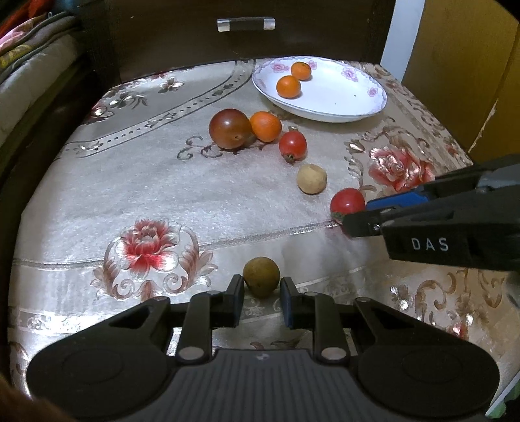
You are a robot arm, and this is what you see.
(1) Which one is farther, camera-wise: the separate olive-brown round fruit @ (260, 273) or the cloth @ (143, 167)?
[A] the separate olive-brown round fruit
[B] the cloth
Solution: [B] the cloth
(2) What would you say the width of the pale round fruit @ (311, 178) is?
[A] 2.6 cm
[B] 0.7 cm
[C] 0.3 cm
[D] 1.3 cm
Solution: [A] 2.6 cm
(3) I need the actual distance from the cloth @ (143, 167) to the pale round fruit @ (311, 178), not the on-screen one.
[A] 8.0 cm
[B] 16.8 cm
Solution: [B] 16.8 cm
(4) I'd like the distance from the camera to the white plate.
[A] 57.0 cm
[B] 30.0 cm
Solution: [B] 30.0 cm
